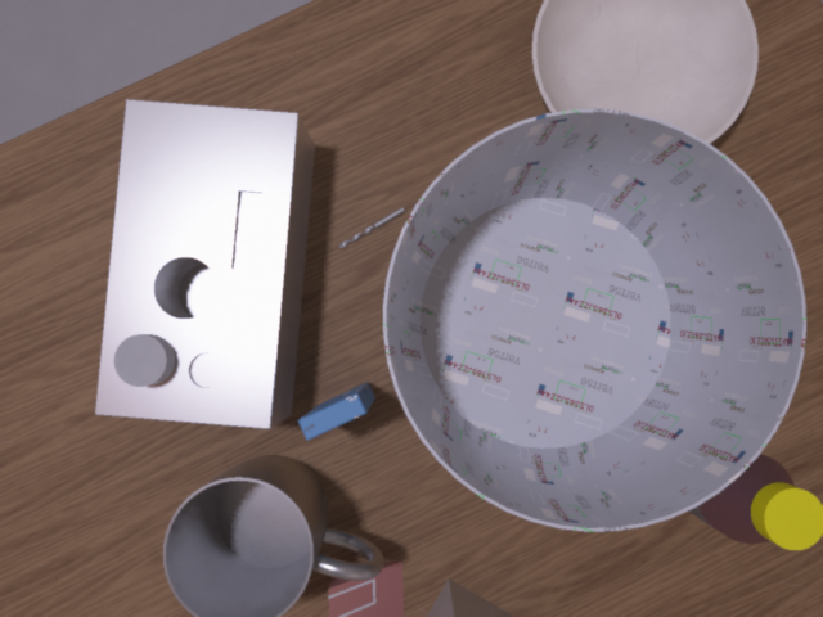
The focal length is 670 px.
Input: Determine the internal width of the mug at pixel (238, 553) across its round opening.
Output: 3.2 inches
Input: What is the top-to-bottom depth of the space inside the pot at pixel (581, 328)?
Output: 4.9 inches
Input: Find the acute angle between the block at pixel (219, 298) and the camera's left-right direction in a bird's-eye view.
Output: 85°
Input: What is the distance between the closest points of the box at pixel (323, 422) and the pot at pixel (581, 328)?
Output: 0.9 inches
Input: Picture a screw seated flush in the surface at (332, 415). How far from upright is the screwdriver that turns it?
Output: 1°
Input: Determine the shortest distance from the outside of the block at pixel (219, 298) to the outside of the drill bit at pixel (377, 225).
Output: 0.9 inches
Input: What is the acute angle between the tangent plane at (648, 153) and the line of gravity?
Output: 4°
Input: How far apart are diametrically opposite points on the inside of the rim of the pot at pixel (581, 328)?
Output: 8.2 inches
